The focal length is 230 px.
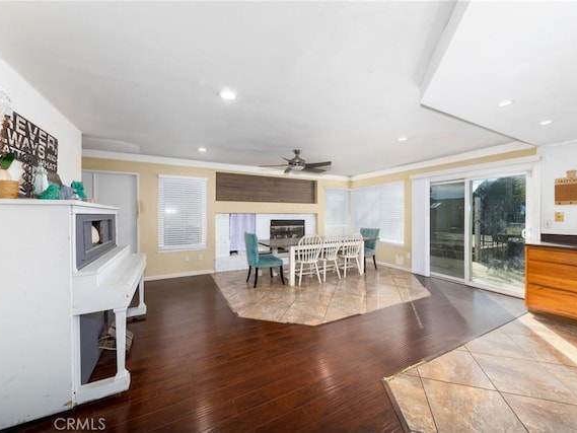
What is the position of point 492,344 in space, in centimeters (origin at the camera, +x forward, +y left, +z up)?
(230, -206, -129)

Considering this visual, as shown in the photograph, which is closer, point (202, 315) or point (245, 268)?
point (202, 315)

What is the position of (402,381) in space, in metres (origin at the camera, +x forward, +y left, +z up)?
(1.81, -0.90, -1.30)

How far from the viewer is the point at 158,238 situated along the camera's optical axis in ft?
15.8

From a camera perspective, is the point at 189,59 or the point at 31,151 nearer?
the point at 189,59

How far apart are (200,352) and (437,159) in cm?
516

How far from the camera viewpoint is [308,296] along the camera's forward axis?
3672 mm

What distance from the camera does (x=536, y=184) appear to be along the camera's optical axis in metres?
3.35

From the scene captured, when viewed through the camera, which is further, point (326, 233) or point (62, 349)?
point (326, 233)

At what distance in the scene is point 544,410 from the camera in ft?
4.98

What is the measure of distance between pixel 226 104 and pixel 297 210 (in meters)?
4.05

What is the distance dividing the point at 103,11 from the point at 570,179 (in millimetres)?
5199

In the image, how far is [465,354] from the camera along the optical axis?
2.14 metres

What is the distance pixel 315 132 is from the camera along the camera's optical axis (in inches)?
129

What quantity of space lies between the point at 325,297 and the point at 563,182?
3696 millimetres

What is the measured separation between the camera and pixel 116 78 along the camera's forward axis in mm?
2032

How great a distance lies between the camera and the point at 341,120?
2856 mm

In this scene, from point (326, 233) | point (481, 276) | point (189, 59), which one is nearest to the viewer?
point (189, 59)

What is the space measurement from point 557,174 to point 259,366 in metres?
4.59

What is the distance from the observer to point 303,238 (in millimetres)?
4318

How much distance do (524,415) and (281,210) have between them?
16.8ft

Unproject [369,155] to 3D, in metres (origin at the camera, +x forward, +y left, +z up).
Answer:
(4.52, -1.60, 1.19)

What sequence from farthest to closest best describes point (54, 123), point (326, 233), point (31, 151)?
point (326, 233), point (54, 123), point (31, 151)
